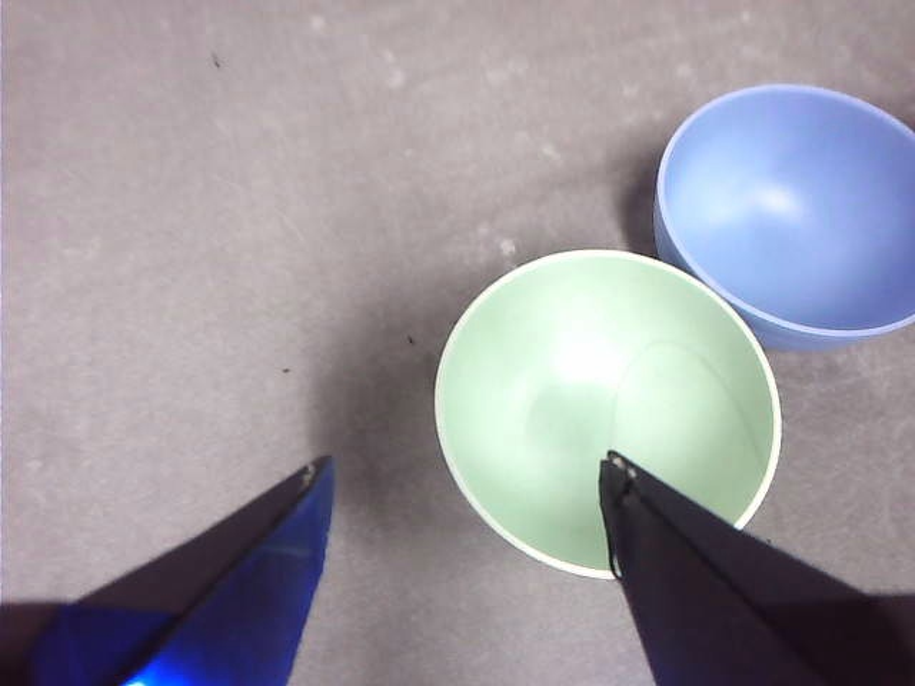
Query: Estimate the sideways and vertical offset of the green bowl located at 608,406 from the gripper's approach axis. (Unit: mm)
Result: Right by 76 mm, down by 86 mm.
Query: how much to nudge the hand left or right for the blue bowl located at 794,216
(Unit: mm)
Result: Right by 194 mm.
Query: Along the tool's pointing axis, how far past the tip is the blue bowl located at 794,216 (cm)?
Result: 28.9 cm.
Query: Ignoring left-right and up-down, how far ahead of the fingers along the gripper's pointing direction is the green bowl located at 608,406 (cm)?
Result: 21.7 cm.
